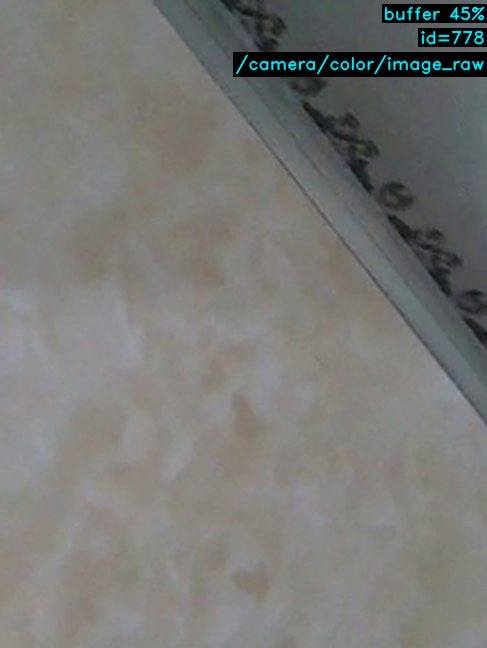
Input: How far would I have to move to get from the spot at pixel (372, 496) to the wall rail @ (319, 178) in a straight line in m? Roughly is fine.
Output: Looks like 0.11 m.
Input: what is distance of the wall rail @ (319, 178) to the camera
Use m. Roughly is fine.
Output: The wall rail @ (319, 178) sits about 0.31 m away.
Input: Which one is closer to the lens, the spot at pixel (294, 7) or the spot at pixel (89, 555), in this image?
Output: The spot at pixel (89, 555), by the look of it.
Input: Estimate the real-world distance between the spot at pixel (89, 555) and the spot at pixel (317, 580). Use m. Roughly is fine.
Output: 0.08 m
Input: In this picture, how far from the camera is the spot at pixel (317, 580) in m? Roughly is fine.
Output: Estimated at 0.27 m.
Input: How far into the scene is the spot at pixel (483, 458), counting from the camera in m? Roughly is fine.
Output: The depth is 0.33 m.
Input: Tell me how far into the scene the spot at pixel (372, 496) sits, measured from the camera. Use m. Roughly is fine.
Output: It's about 0.29 m away.
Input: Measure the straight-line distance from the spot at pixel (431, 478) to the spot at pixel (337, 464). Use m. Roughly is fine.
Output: Around 0.04 m.
